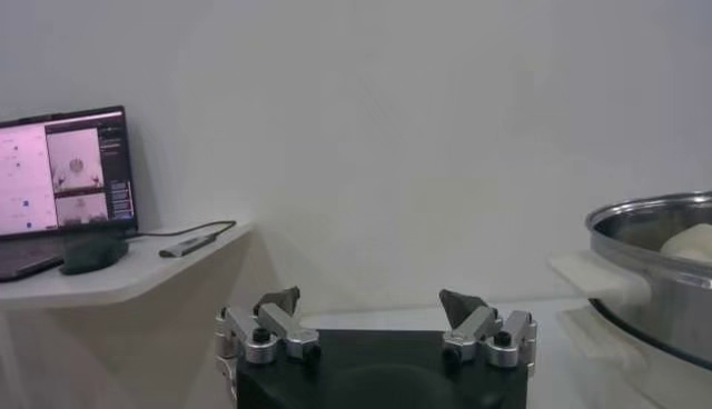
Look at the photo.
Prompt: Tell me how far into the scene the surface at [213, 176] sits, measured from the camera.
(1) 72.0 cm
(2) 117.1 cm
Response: (1)

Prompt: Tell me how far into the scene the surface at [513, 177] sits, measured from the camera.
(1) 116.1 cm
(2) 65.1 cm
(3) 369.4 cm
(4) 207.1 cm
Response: (2)

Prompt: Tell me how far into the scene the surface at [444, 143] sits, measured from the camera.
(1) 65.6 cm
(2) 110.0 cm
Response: (1)

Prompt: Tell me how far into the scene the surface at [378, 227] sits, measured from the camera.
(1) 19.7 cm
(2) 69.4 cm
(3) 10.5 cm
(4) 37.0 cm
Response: (2)

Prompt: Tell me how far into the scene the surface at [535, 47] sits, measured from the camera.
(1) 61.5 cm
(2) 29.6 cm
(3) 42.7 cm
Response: (1)

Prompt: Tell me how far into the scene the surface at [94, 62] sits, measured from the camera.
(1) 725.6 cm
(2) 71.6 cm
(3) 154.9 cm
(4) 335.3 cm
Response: (2)

